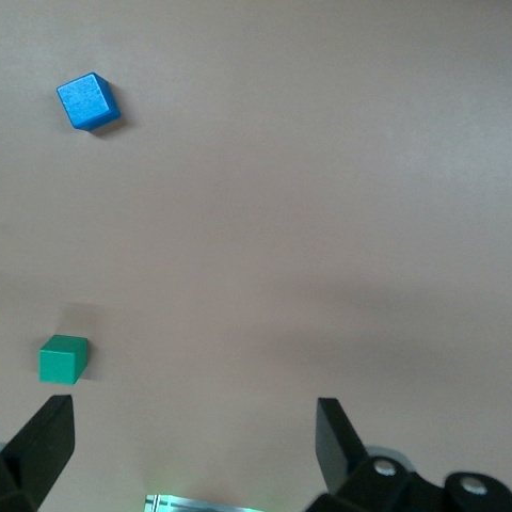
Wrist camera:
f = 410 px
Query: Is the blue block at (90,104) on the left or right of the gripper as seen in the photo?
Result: left
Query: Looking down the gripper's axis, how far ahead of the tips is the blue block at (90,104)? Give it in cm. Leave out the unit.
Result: 33.9
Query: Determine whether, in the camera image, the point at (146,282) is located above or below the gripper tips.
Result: above
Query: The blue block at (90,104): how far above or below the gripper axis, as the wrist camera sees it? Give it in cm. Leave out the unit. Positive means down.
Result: -20.0
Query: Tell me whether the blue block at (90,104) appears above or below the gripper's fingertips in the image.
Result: above
